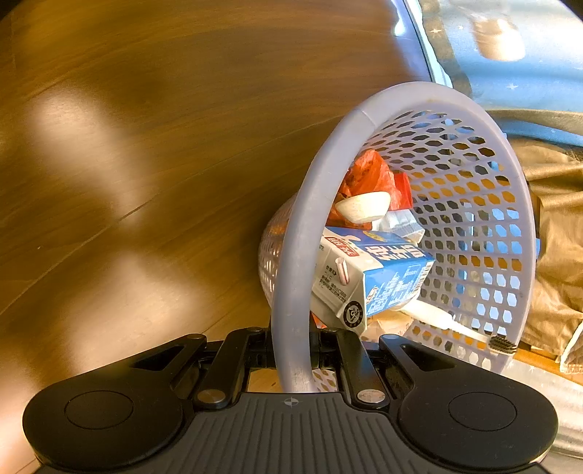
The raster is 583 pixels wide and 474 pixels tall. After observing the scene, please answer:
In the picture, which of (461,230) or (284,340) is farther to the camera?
(461,230)

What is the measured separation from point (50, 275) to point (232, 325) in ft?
0.561

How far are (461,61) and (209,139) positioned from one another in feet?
2.141

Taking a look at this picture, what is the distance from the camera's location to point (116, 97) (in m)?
0.179

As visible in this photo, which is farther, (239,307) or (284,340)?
(239,307)

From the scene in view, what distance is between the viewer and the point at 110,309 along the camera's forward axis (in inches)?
7.67

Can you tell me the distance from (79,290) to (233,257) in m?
0.140

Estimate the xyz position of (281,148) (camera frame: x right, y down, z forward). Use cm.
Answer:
(1.6, -10.7, 28.2)

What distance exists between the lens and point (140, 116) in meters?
0.194

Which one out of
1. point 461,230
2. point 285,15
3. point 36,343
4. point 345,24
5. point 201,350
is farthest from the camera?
point 345,24

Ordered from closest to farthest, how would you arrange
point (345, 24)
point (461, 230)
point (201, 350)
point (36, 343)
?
point (201, 350)
point (36, 343)
point (461, 230)
point (345, 24)

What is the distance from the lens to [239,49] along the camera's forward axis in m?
0.238

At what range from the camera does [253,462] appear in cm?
4.0

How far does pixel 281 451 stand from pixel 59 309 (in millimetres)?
204

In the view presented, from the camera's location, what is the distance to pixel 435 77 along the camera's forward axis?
1.757 ft

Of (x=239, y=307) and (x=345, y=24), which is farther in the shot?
(x=345, y=24)

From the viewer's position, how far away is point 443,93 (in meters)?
0.096

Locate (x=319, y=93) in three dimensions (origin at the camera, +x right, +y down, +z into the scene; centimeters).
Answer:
(6.6, -19.7, 30.9)

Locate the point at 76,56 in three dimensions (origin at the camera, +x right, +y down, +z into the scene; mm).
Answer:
(-157, -161, 148)

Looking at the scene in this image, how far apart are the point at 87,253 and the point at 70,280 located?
2.6cm

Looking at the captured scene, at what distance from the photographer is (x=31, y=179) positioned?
0.148 metres

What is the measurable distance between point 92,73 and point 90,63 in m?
0.011

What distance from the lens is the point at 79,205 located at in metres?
0.175
